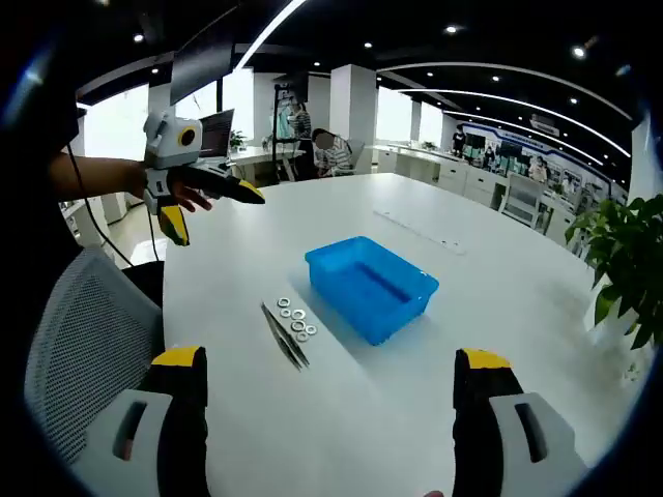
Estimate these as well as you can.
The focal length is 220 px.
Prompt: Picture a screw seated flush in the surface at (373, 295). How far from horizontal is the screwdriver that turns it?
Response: 89°

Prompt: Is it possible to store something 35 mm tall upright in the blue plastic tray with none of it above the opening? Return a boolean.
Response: true

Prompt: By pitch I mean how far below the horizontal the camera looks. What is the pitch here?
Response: 30°

